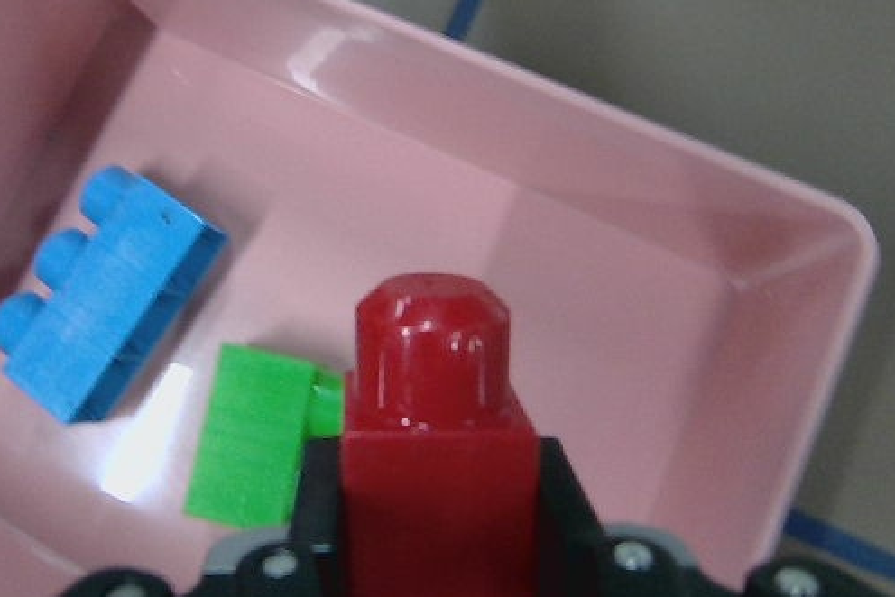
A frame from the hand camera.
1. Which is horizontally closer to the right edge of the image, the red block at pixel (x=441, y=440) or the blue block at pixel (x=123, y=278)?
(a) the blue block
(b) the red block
b
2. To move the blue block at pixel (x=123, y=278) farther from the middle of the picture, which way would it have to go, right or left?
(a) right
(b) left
b
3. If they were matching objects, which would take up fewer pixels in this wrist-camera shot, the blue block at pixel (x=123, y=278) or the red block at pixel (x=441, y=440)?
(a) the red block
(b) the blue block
b
